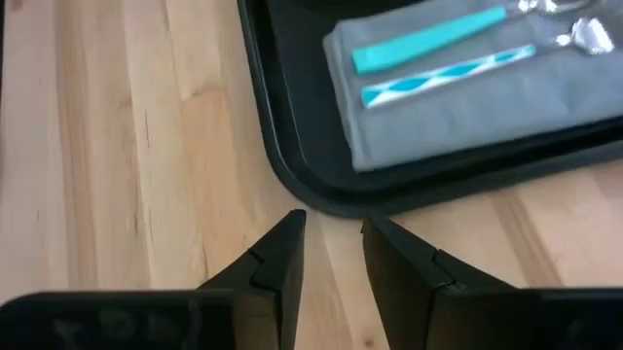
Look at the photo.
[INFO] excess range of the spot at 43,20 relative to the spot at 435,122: 3.9 inches
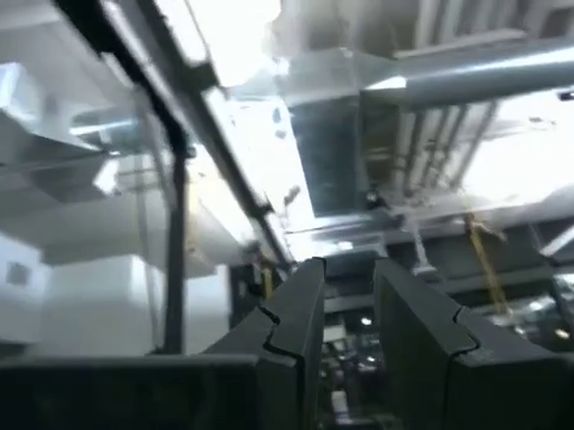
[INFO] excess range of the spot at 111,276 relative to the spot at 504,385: 137.7 inches
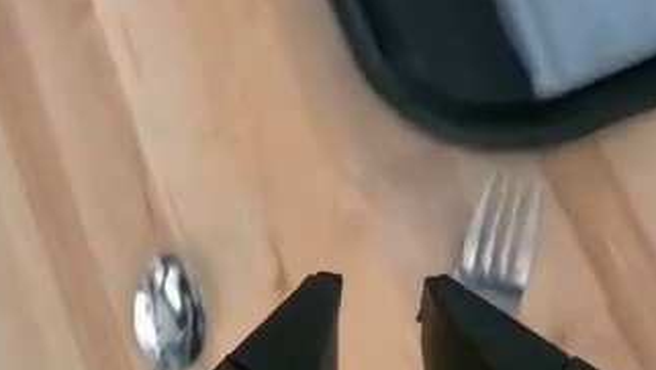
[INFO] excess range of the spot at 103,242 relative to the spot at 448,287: 9.0 inches
